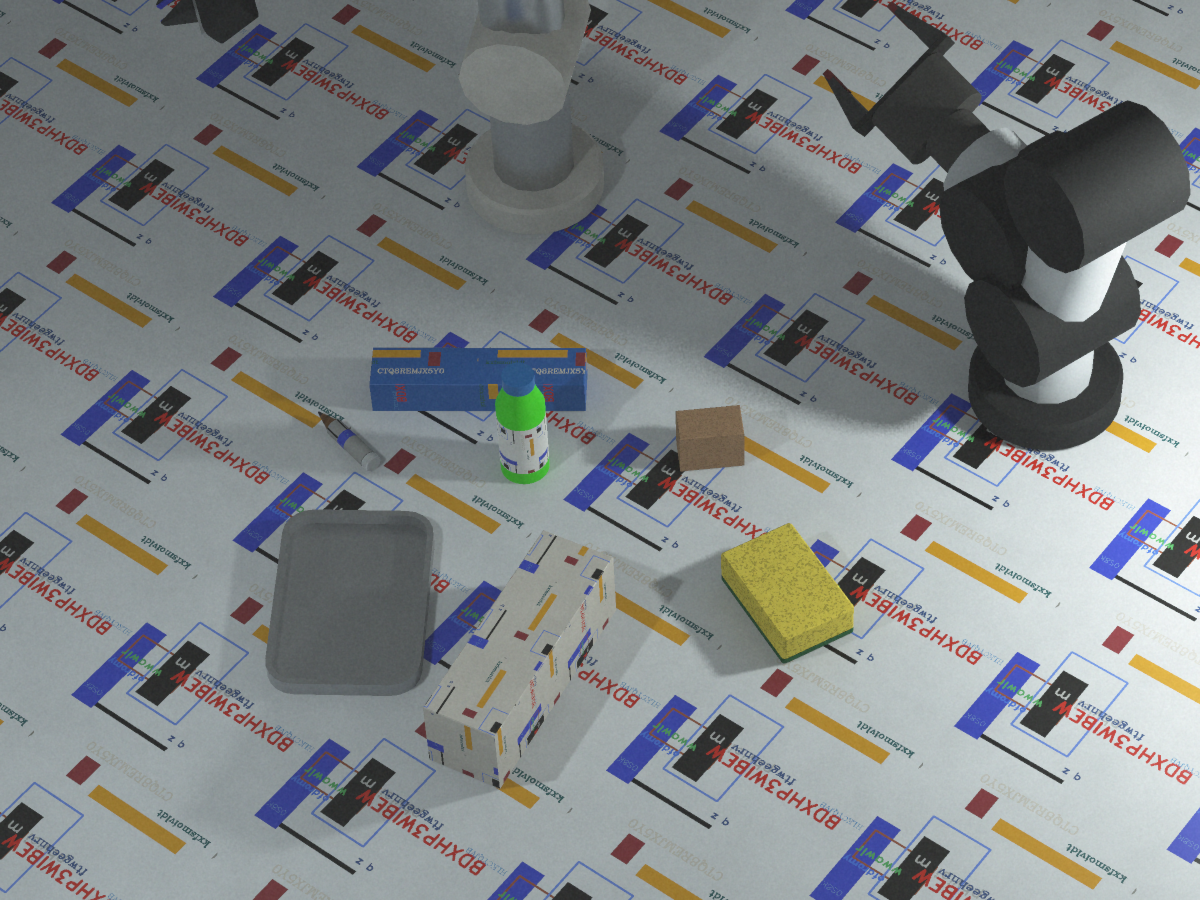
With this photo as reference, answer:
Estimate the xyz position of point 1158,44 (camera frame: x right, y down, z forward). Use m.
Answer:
(0.573, -0.416, 3.676)

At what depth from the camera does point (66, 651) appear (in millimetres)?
3227

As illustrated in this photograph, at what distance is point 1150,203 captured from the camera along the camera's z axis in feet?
10.106

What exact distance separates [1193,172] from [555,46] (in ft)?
2.185

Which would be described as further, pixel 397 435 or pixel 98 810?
pixel 397 435

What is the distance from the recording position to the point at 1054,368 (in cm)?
325.2

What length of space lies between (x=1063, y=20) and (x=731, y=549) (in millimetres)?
802

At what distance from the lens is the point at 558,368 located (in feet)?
11.059

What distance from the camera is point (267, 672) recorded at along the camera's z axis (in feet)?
10.468

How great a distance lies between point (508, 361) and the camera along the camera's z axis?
337.9 cm

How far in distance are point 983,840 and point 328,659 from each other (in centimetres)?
60.7

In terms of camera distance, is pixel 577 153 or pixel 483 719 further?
pixel 577 153

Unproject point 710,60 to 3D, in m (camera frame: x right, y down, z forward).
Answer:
(0.114, -0.401, 3.685)

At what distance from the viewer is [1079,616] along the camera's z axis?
321.0 centimetres

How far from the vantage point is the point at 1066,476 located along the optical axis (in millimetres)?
3314

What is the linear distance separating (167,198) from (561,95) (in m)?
0.451

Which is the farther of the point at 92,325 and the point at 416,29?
the point at 416,29
